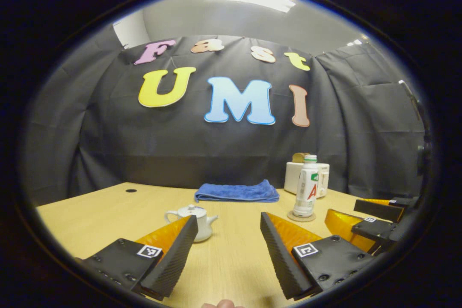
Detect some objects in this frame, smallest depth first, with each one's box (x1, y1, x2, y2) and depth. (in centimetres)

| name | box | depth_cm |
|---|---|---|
| white teapot | [165, 204, 218, 242] | 26.0 |
| white bottle | [293, 155, 319, 217] | 34.0 |
| blue towel | [195, 180, 279, 203] | 57.1 |
| white toaster | [284, 162, 330, 198] | 63.3 |
| colorful letter cutout | [139, 67, 196, 107] | 65.7 |
| colorful letter cutout | [204, 77, 275, 125] | 71.9 |
| colorful letter cutout | [289, 85, 310, 127] | 73.8 |

